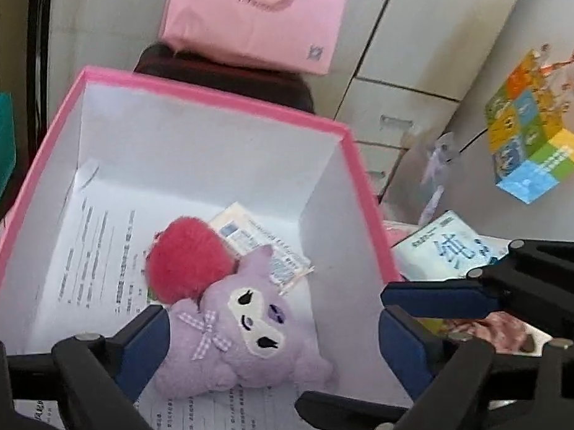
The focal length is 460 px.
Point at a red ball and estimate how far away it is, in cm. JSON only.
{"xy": [190, 258], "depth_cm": 30.5}
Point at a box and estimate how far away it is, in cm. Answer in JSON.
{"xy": [534, 152], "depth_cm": 75.9}
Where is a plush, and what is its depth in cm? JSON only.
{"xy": [238, 336], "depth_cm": 27.1}
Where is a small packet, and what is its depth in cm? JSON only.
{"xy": [234, 224], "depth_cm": 35.7}
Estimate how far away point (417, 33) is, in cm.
99.9
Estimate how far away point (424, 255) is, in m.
0.418
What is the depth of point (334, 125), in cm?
34.3
